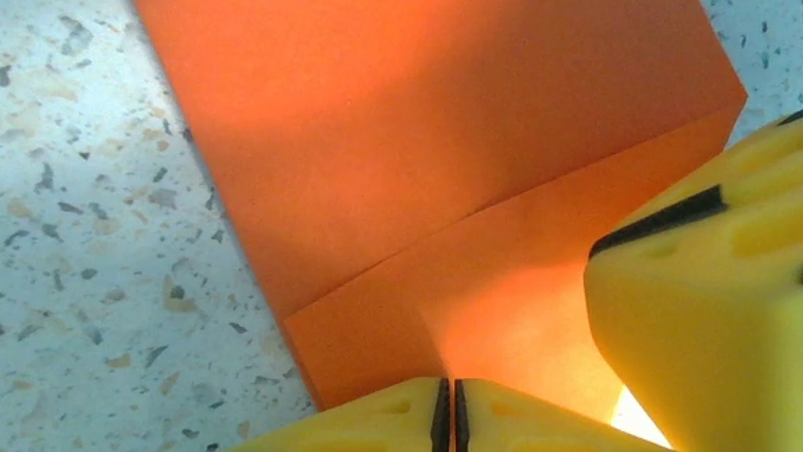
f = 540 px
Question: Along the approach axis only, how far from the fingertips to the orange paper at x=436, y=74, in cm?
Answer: 2 cm along the approach axis.

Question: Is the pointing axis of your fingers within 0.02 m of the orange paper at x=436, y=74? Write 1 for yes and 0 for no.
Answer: 0

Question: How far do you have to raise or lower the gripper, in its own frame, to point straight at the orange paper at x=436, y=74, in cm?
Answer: Move the gripper 5 cm up.

